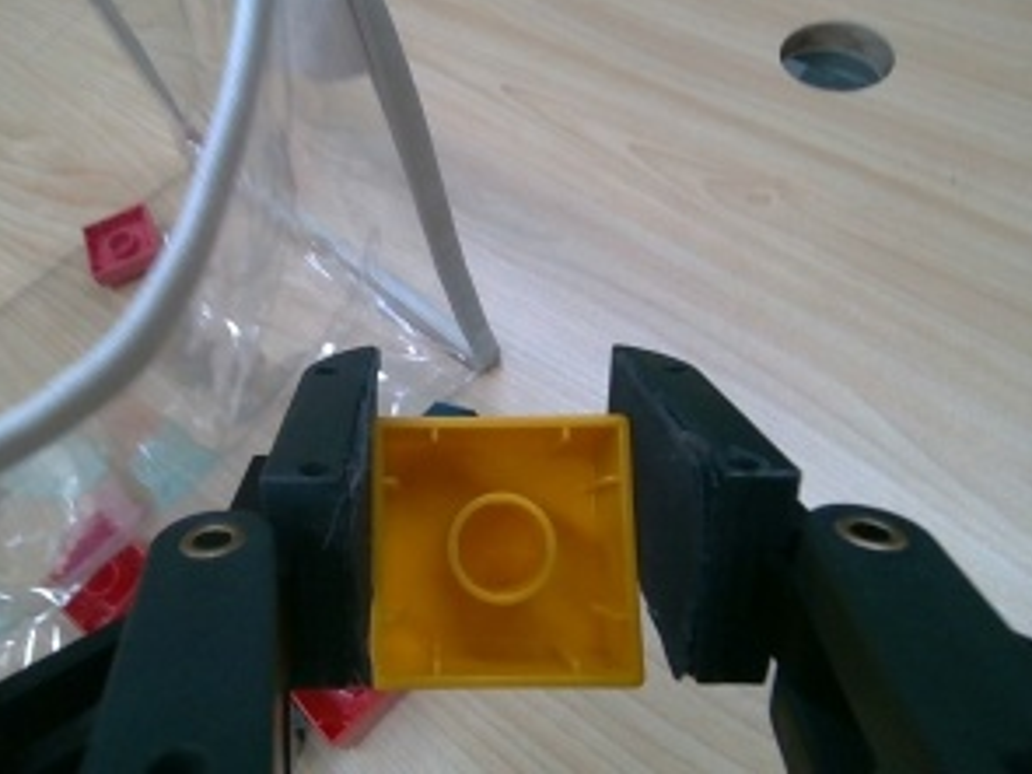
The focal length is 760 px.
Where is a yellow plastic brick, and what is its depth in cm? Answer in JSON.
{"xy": [505, 530], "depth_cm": 9.0}
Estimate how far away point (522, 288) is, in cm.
31.7
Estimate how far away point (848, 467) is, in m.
0.26
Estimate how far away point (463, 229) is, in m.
0.34
